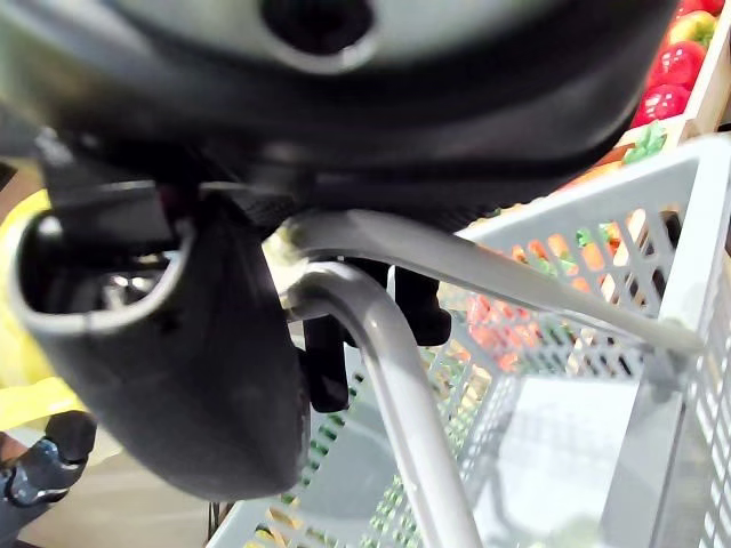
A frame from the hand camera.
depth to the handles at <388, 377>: 0.081 m
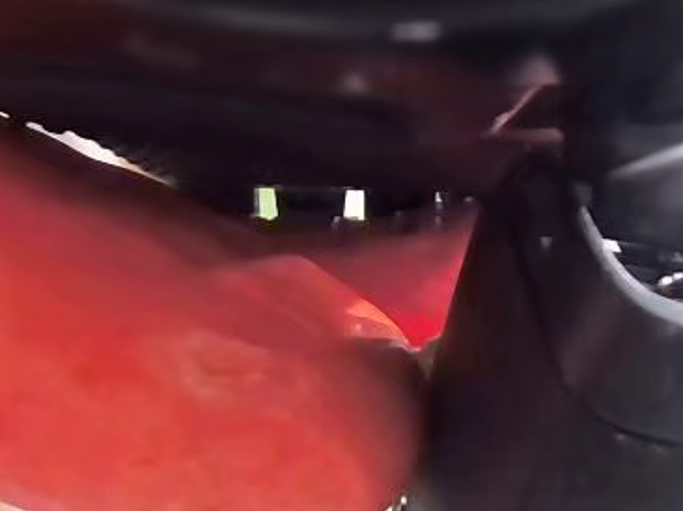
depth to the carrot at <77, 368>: 0.064 m
